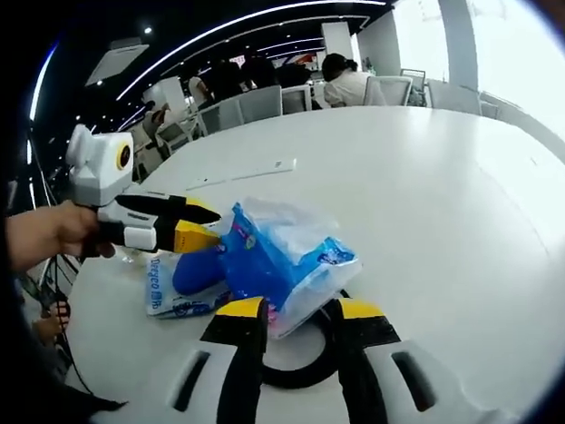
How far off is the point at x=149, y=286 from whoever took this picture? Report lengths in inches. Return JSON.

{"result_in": 8.6}

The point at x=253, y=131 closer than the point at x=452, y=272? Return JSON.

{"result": false}

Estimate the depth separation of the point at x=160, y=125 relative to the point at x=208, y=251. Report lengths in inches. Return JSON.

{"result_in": 83.3}

